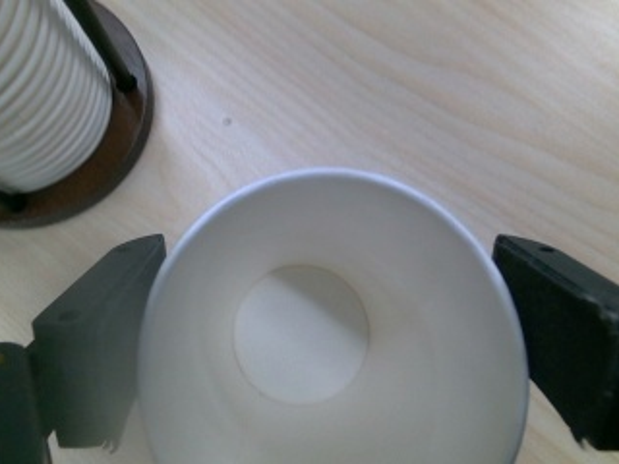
[request] How far is the wooden table @ <478, 107> to the surface at <101, 281>?
[reply] 17.4 centimetres.
[request] Guess how far the wooden table @ <478, 107> is from the lens.
[reply] 19.0 centimetres.
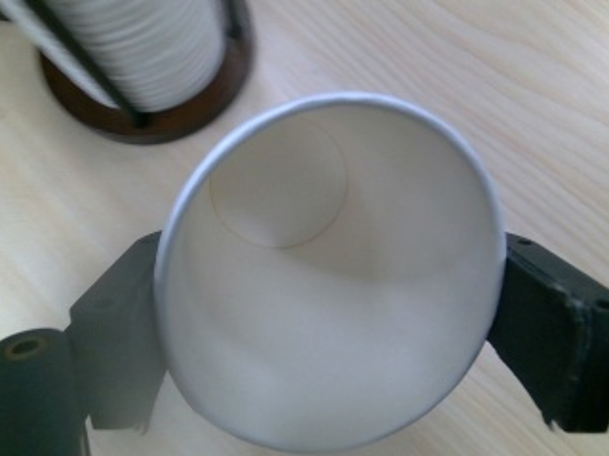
[request] How far is the surface at <69, 263> to the surface at <520, 232>?
[reply] 21.3 centimetres.
[request] Guess how far the surface at <429, 249> is from the lens.
[reply] 9.8 centimetres.
